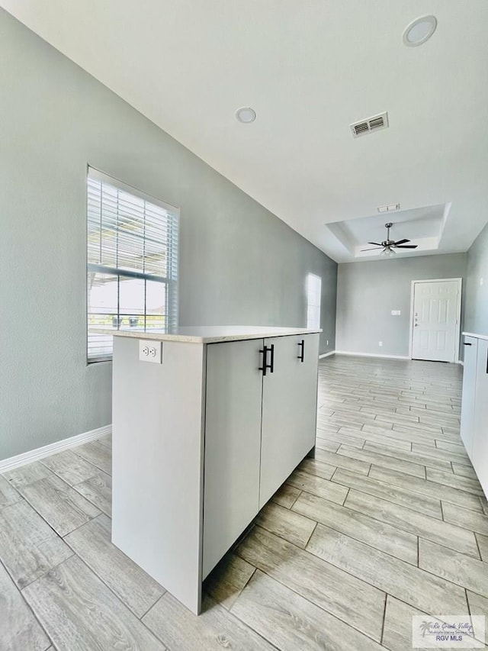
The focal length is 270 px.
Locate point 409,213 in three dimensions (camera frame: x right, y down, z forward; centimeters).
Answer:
(317, -215, 516)

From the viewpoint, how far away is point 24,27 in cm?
178

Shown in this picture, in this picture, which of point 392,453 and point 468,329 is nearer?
point 392,453

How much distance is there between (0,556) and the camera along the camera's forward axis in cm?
113

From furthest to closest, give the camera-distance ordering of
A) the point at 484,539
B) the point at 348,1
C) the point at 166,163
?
1. the point at 166,163
2. the point at 348,1
3. the point at 484,539

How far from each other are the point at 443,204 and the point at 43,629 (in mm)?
6244

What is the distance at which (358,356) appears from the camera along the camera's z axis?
7.70 m

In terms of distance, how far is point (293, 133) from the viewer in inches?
104

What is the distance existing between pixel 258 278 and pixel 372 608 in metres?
3.81

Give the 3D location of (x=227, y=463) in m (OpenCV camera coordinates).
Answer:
(-0.06, 0.54, 1.04)

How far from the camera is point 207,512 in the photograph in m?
0.95

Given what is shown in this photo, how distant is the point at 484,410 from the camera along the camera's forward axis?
1586 millimetres

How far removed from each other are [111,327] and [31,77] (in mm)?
1801

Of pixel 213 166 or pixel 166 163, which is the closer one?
pixel 166 163

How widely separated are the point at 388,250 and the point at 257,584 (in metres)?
6.72

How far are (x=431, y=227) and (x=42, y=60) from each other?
6.96 metres

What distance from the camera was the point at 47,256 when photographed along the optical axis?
1908 mm

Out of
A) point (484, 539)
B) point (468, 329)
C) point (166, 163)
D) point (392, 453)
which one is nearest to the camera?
point (484, 539)

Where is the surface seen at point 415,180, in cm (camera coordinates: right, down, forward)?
(219, -185, 344)

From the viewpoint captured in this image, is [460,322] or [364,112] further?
[460,322]

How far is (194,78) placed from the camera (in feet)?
6.85

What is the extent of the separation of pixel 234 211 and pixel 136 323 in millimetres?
2163

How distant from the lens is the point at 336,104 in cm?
229
